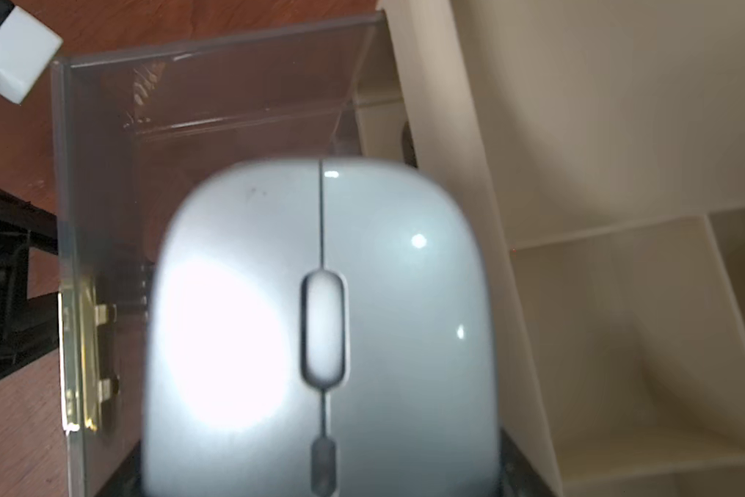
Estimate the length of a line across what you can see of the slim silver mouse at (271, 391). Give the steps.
True size ≈ 5.4 cm
Edge pixels: (145, 393), (495, 390)
Size in pixels = √((495 − 145)² + (393 − 390)²) = 350 px
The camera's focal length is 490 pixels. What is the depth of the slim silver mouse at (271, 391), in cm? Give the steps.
Distance = focal length × true size ÷ size in pixels = 490 × 5.4 ÷ 350 = 7.6 cm
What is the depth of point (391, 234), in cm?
8.1
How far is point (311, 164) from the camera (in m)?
0.085
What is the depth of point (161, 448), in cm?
7.4
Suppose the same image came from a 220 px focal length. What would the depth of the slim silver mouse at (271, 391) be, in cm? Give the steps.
Distance = focal length × true size ÷ size in pixels = 220 × 5.4 ÷ 350 = 3.4 cm
